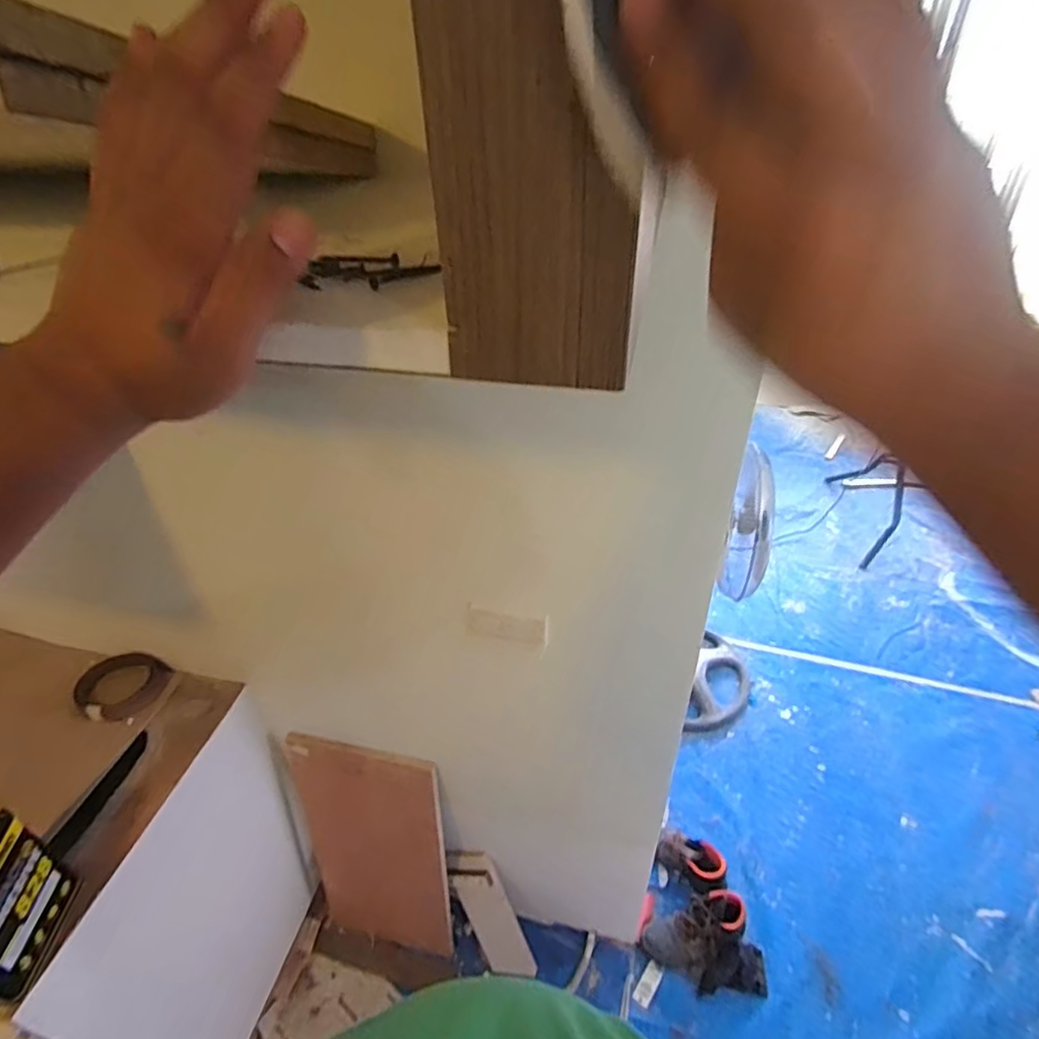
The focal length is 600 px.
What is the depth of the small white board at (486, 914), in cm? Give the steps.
Edges: (460, 851), (515, 976)
Physical size ≈ 34.8 cm
Apparent size = √((515 − 460)² + (976 − 851)²) = 137 px
Distance from the camera = focal length × physical size / apparent size = 600 × 34.8 / 137 = 152.4 cm
